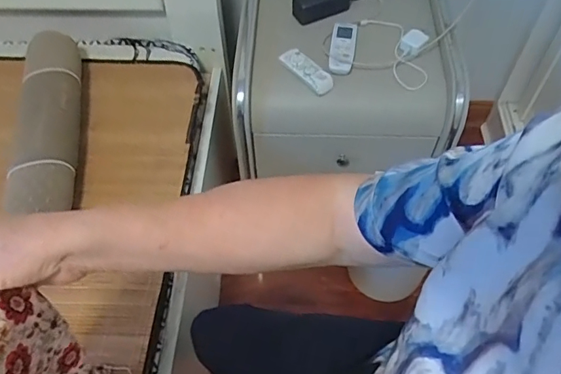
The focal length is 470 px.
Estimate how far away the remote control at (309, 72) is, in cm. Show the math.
Opposite edges: (286, 51), (330, 90)
Real size parallel to the image plane ≈ 12.6 cm
Size in the image = sqrt((330 - 286)^2 + (90 - 51)^2) = 59 px
Distance = focal length * real size / size in the image = 470 * 12.6 / 59 = 100.4 cm
